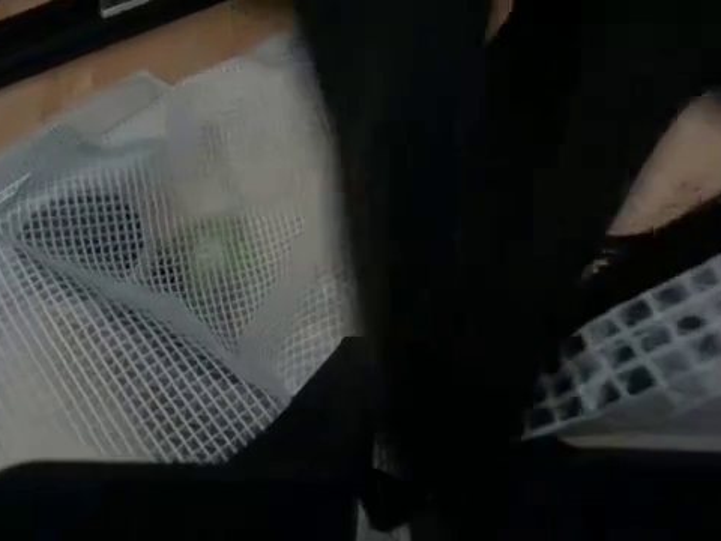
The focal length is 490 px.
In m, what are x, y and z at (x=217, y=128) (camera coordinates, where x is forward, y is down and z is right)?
(0.259, -0.077, -0.078)

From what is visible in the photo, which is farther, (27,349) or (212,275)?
(212,275)

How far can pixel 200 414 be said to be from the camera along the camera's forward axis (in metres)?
0.168

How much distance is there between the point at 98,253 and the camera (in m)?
0.201

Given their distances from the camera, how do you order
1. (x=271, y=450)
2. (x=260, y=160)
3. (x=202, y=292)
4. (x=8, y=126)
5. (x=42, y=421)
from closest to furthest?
(x=271, y=450) → (x=42, y=421) → (x=202, y=292) → (x=260, y=160) → (x=8, y=126)

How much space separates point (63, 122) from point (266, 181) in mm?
177

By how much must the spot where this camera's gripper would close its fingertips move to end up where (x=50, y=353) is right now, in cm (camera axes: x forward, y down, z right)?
(6.3, 1.1, -11.8)

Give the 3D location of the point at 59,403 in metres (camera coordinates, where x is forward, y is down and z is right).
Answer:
(0.164, 0.048, -0.108)

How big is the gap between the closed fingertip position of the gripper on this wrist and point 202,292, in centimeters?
11.7

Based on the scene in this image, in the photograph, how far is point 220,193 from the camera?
0.234 meters

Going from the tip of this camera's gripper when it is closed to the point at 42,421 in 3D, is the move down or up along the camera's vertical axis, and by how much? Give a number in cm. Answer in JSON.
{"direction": "down", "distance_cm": 3.3}

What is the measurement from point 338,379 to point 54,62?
0.433m

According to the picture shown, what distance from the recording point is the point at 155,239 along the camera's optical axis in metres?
0.212

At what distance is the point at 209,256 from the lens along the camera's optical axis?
8.40 inches

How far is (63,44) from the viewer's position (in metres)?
0.379

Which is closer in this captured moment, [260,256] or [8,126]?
[260,256]

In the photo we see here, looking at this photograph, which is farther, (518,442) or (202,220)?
(202,220)

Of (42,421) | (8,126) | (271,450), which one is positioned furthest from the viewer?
(8,126)

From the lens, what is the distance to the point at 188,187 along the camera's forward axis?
233mm

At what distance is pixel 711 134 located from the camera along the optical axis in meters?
0.242

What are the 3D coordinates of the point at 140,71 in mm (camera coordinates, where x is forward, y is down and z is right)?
(353, -150, -166)

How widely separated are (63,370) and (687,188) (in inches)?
10.64

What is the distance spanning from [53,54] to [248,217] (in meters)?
0.293

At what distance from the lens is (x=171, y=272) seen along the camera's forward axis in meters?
0.205

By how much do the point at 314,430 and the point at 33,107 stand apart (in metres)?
0.405

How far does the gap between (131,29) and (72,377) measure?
1.083 ft

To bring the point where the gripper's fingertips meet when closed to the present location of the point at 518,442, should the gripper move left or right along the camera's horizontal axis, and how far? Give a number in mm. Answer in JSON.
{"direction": "right", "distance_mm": 19}
